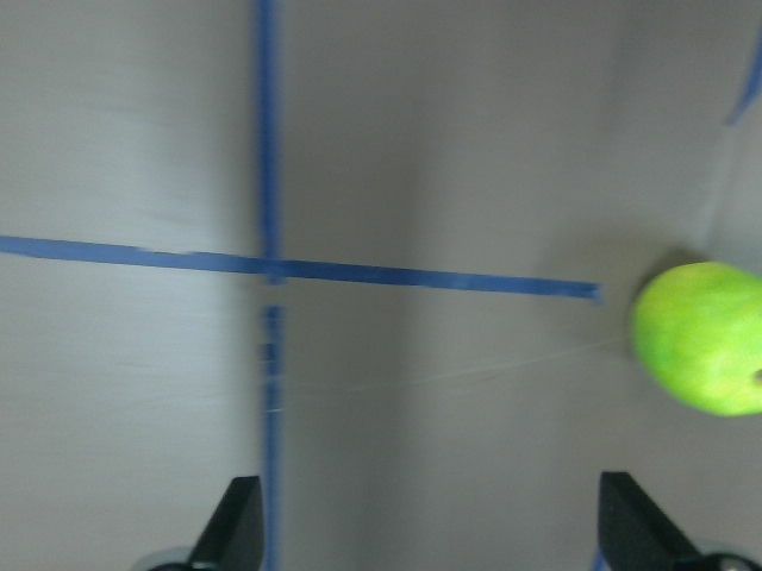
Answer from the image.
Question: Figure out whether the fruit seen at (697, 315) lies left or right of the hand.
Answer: right

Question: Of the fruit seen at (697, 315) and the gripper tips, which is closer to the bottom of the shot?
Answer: the gripper tips

